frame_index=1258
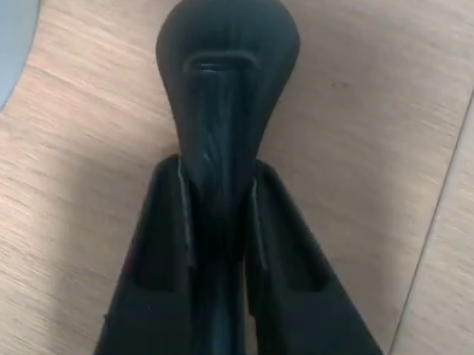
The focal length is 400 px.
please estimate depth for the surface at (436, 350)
Its depth is about 150 mm.
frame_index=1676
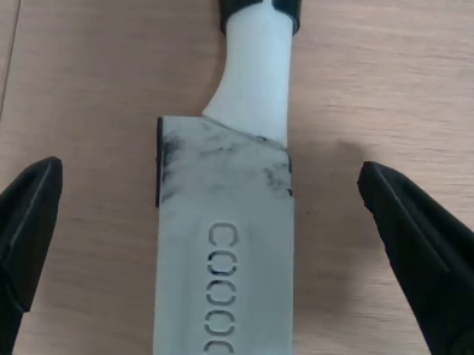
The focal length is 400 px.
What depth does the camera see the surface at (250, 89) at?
The camera is 145 mm from the surface at (250, 89).
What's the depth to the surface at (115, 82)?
The depth is 161 mm.
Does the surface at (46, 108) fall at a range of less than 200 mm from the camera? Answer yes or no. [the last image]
Yes.
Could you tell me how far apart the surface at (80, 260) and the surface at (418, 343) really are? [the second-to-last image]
Approximately 125 mm.
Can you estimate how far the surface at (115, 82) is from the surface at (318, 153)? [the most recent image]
It's about 89 mm.
